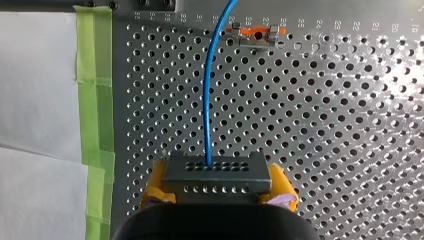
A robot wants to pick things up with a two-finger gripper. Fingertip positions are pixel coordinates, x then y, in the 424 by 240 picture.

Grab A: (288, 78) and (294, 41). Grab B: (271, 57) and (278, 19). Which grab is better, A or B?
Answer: B

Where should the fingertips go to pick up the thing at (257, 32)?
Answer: [[224, 20], [293, 57]]

